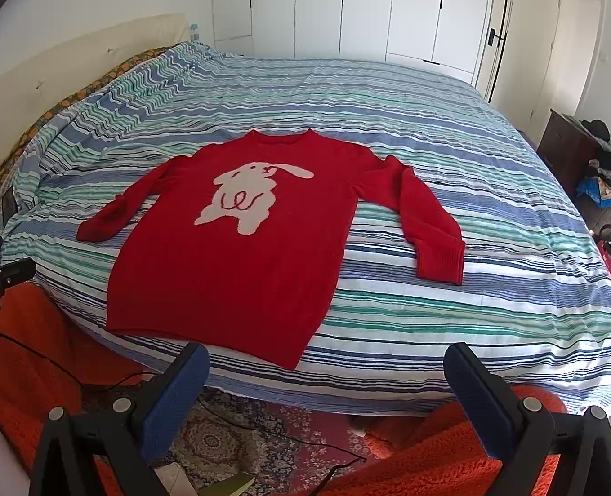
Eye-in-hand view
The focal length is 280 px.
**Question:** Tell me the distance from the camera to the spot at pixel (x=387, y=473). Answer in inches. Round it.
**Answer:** 6

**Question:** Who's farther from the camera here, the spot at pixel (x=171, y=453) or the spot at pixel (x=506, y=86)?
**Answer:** spot at pixel (x=506, y=86)

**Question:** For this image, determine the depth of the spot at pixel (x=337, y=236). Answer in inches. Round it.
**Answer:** 15

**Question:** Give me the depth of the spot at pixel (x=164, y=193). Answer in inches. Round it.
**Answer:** 19

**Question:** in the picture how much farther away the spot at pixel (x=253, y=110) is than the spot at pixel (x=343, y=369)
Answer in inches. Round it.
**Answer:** 20

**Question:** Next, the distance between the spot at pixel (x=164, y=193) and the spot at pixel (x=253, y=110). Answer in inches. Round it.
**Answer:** 18

